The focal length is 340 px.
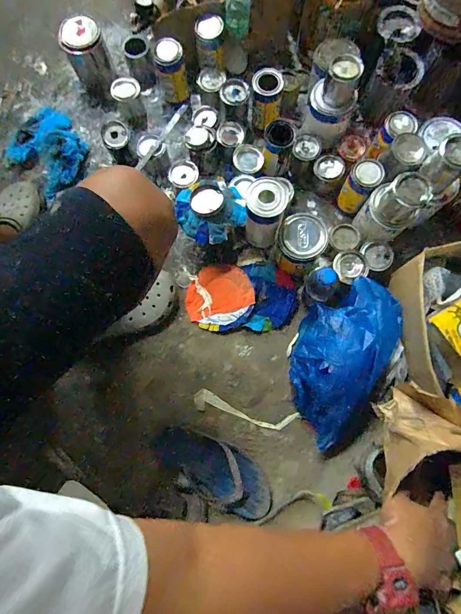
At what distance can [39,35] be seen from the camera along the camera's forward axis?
957mm

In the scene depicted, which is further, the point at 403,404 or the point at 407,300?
the point at 407,300

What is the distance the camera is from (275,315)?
831mm

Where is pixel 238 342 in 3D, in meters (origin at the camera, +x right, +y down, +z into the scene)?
(0.018, 0.086, 0.828)

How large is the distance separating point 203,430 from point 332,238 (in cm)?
53.7

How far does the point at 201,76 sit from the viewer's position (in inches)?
34.28

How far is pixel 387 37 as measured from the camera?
2.733ft

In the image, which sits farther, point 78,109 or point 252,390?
point 78,109

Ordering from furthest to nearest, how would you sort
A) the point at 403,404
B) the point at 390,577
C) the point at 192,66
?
the point at 192,66, the point at 403,404, the point at 390,577

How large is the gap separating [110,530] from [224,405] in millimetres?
565

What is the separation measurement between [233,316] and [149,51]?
72.0 cm

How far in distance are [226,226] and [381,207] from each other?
0.33 meters

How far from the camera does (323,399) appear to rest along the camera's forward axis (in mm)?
694

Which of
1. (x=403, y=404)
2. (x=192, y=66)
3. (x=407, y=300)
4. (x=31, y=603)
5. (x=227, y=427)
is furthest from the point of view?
(x=192, y=66)

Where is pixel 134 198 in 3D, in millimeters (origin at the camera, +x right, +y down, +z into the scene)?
(-114, -130, 409)

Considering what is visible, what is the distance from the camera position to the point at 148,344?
2.683ft

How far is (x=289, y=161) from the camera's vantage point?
2.766 feet

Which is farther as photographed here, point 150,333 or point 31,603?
point 150,333

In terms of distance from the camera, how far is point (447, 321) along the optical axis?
1.975 ft

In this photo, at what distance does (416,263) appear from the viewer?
2.155 feet

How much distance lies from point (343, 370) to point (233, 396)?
0.27 metres

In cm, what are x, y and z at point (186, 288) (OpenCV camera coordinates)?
(-10.8, -4.5, 83.6)

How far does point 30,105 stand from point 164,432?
94.5cm
